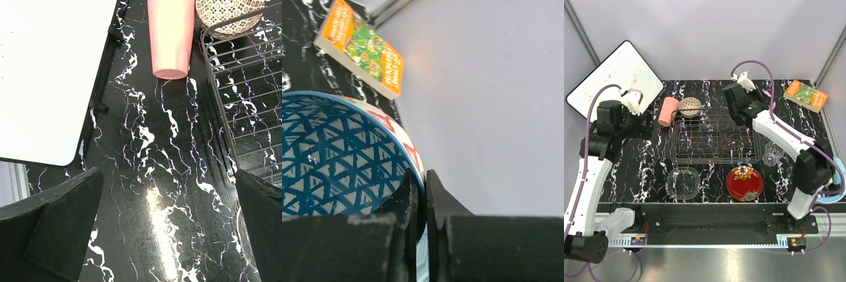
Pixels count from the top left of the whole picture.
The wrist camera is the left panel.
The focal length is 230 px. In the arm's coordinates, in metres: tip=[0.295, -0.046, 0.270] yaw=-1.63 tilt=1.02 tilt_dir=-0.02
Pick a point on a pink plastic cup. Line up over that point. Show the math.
Pink plastic cup: at (172, 35)
Where the gripper would land: (181, 176)
Error right in the image ≈ -0.014 m
Error up in the image ≈ 0.224 m
Image right, in the arm's axes = (cos(yaw), sin(yaw)) = (cos(-1.63), sin(-1.63)) = (-0.059, -0.998)
Image up, in the arm's axes = (-sin(yaw), cos(yaw)) = (0.998, -0.059)
Move = error right × image right + error up × image up = -0.014 × (-0.059, -0.998) + 0.224 × (0.998, -0.059) = (0.224, 0.001) m
Target = tip + move = (0.295, -0.046) + (0.224, 0.001) = (0.519, -0.045) m
Distance to move = √(0.224² + 0.001²) = 0.224 m
Already lined up (within 0.02 m)? 0.224 ≥ 0.02, so no
